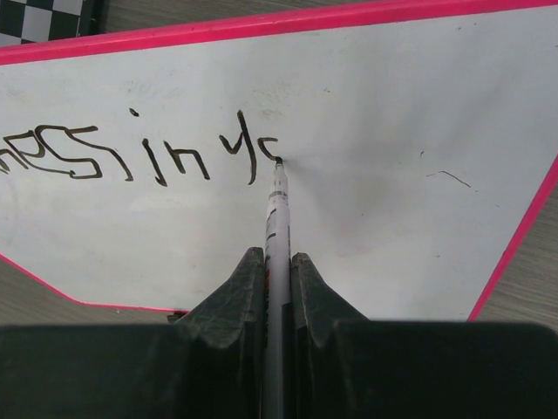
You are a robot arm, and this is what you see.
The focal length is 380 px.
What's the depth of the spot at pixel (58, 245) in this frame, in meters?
I'd say 0.314 m.

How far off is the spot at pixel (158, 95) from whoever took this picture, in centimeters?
Its depth is about 16.5 cm.

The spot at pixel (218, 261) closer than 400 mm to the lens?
Yes

